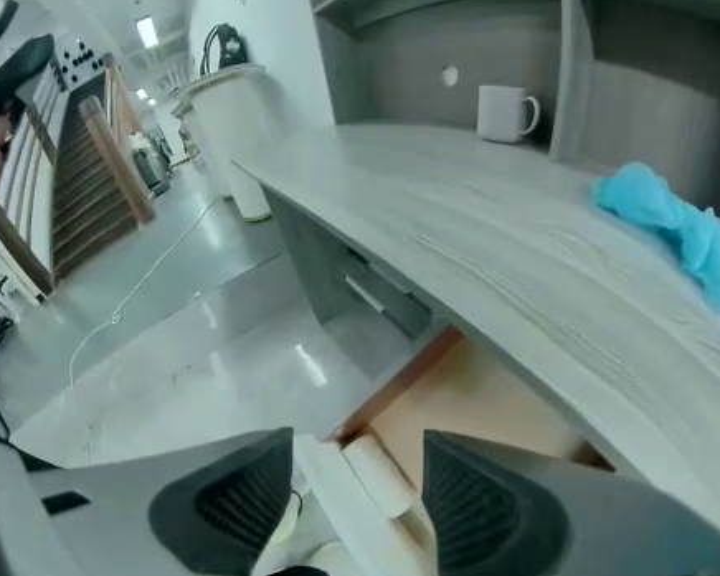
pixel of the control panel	Control panel not found.
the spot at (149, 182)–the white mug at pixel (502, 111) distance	398.0 cm.
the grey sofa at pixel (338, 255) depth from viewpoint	Not in the image.
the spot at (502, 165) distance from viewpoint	28.6 cm.
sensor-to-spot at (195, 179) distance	290.6 cm.
